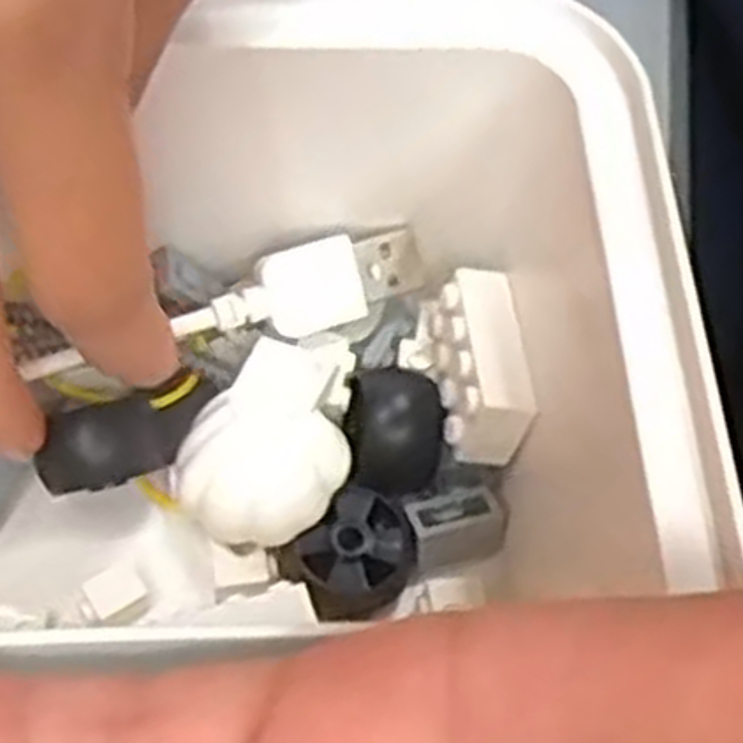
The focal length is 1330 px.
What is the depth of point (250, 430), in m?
0.225
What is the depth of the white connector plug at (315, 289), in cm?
24.0
